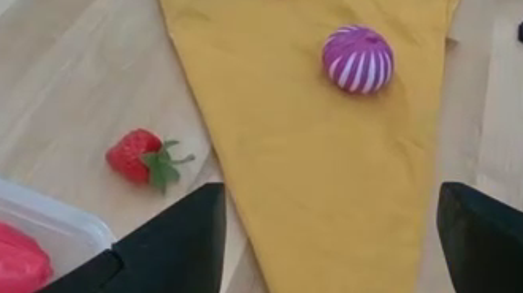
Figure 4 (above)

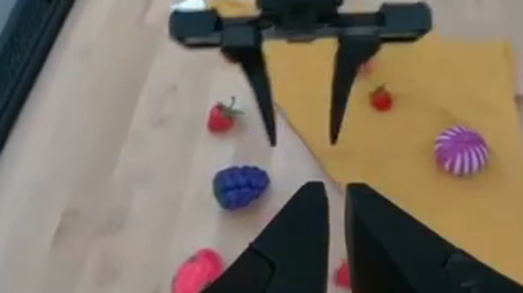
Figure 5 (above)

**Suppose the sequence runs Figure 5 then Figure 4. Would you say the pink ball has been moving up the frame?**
yes

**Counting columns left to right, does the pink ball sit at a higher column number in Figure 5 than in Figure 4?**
yes

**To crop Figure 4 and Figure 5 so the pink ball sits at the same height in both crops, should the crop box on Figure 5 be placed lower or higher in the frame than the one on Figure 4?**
lower

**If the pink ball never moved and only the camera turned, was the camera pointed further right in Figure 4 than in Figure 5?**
yes

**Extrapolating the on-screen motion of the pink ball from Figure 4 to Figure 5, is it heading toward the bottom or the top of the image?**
the bottom

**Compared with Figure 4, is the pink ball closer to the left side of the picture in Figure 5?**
no

